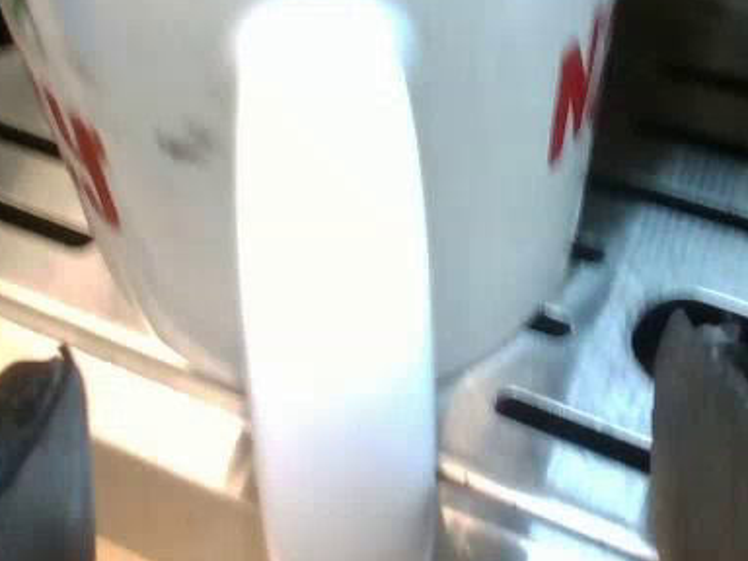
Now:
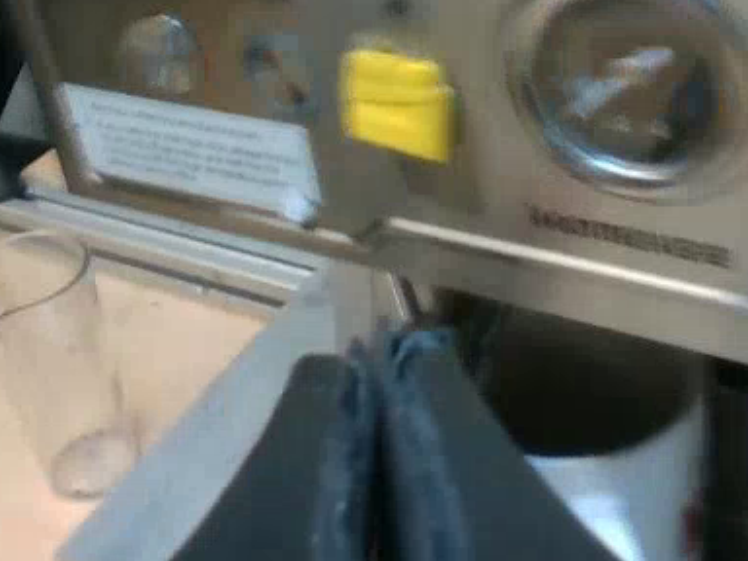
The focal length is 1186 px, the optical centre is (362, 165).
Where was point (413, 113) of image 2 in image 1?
out of view
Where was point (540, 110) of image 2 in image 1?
out of view
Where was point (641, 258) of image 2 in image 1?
out of view
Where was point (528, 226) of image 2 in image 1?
out of view
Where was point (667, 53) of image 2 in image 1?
out of view
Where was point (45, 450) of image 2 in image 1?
out of view
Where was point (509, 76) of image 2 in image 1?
out of view
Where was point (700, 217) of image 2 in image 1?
out of view
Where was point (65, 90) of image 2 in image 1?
out of view
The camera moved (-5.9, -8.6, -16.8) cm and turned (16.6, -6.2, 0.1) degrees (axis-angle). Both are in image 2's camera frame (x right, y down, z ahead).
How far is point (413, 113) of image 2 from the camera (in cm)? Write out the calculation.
Match in image 1: out of view, so can't triangulate
Depth by eye ≈ 22.9 cm
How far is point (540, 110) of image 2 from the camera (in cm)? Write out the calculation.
Match in image 1: out of view, so can't triangulate
Depth by eye ≈ 21.9 cm
